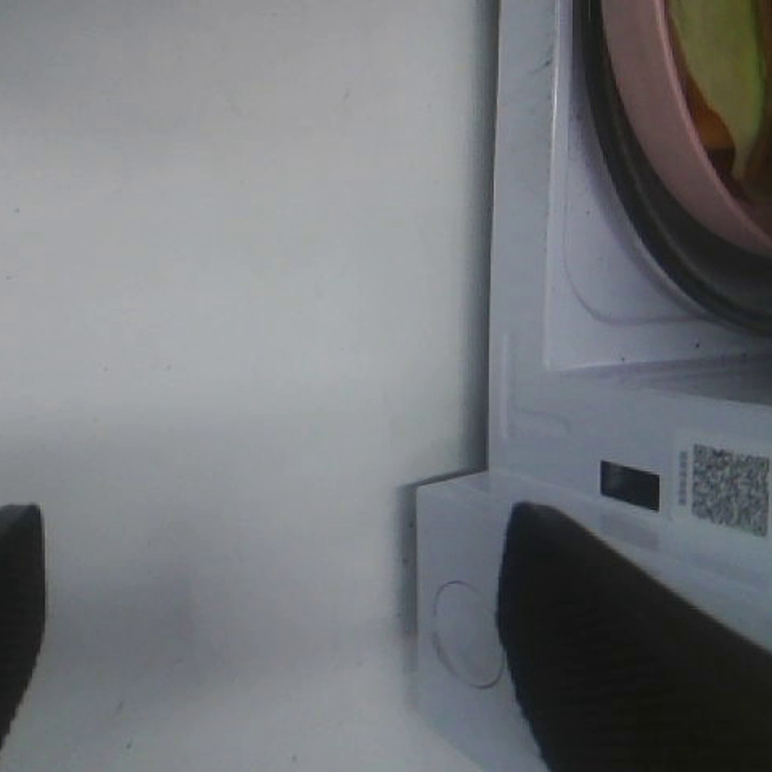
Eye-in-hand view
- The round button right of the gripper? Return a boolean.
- True
